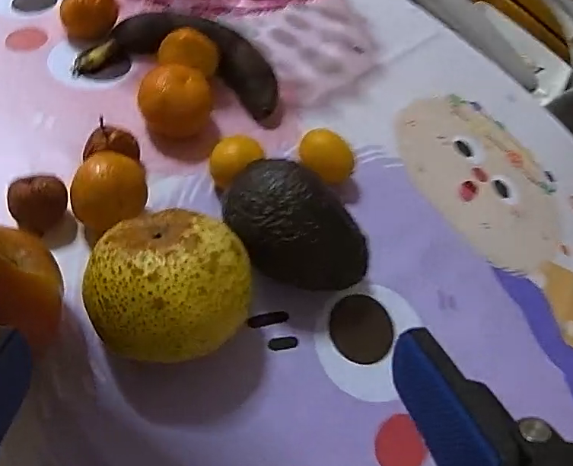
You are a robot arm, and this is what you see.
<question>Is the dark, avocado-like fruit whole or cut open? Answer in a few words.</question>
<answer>Whole, not cut open</answer>
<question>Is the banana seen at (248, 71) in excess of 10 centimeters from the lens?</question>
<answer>yes</answer>
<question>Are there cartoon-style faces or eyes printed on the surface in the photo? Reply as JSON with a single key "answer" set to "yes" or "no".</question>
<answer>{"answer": "yes"}</answer>
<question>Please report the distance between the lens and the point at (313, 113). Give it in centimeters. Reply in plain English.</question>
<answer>From the viewpoint of this photo, the point at (313, 113) is 32.8 centimeters away.</answer>
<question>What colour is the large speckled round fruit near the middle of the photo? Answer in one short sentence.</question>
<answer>The speckled round fruit is yellow.</answer>
